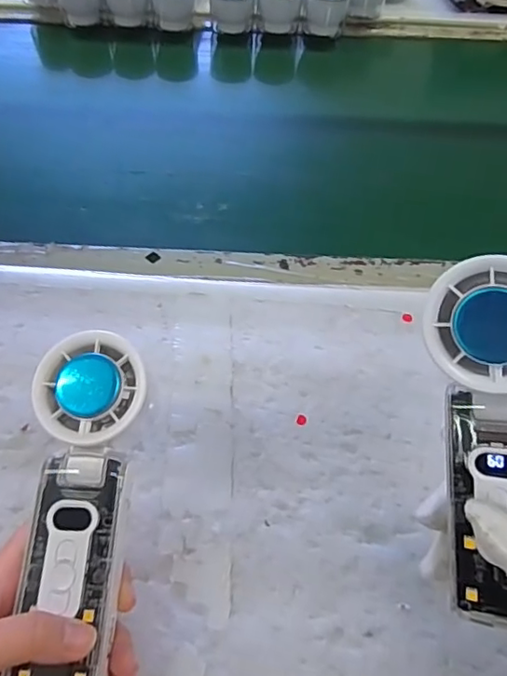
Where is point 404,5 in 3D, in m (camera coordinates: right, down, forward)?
(0.211, -0.466, 0.744)

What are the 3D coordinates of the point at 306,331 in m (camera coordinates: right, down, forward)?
(0.039, -0.007, 0.431)

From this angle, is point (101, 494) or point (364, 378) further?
point (364, 378)

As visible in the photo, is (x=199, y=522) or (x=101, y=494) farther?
(x=199, y=522)

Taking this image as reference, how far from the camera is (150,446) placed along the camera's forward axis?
37.2cm

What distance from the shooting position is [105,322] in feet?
1.377

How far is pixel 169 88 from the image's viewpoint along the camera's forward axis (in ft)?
2.511

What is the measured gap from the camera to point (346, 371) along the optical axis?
0.412 m

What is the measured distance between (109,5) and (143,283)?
0.465 meters

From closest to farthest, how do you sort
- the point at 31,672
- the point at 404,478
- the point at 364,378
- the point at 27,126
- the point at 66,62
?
the point at 31,672, the point at 404,478, the point at 364,378, the point at 27,126, the point at 66,62

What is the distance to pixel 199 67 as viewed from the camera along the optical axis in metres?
0.755

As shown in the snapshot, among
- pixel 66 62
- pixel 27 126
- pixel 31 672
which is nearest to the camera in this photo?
pixel 31 672

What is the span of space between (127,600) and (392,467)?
17.8 centimetres

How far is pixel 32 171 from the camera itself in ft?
2.099

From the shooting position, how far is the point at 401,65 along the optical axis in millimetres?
761

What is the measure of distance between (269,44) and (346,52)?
0.355 ft

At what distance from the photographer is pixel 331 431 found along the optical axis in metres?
0.387

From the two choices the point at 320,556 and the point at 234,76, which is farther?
the point at 234,76

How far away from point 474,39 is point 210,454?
69.4 centimetres

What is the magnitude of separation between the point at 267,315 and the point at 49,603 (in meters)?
0.242

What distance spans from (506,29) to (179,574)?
0.787m

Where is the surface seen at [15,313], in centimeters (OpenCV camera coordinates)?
(-18.1, -2.0, 42.5)

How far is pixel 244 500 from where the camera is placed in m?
0.357
